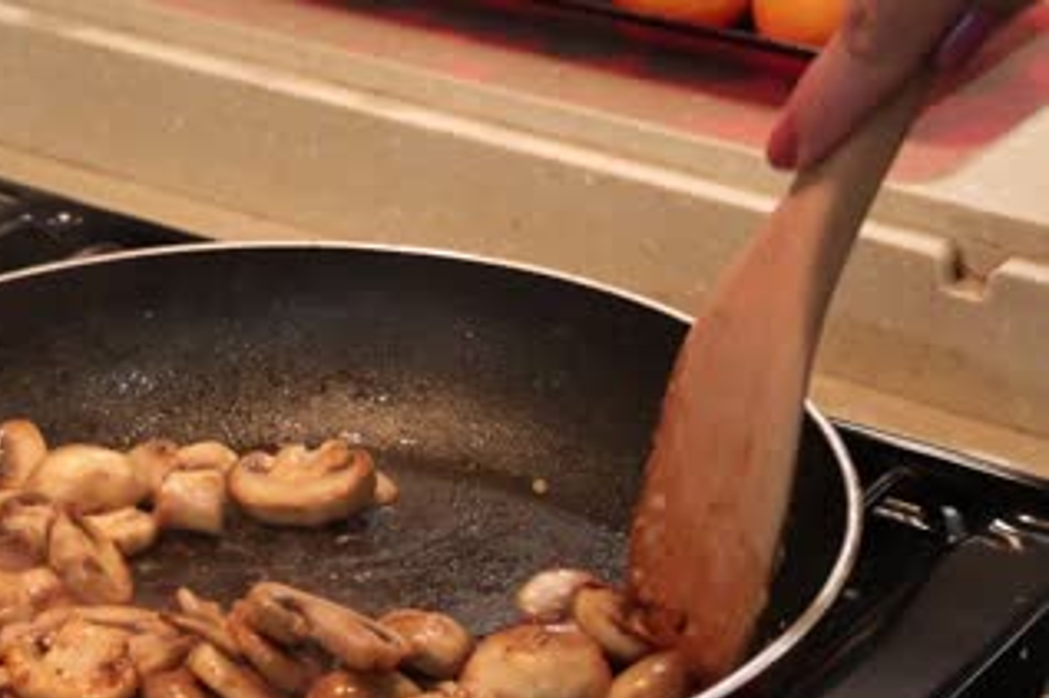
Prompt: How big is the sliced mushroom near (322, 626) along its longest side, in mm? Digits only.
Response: 39

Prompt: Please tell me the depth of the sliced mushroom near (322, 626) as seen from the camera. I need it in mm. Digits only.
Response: 853

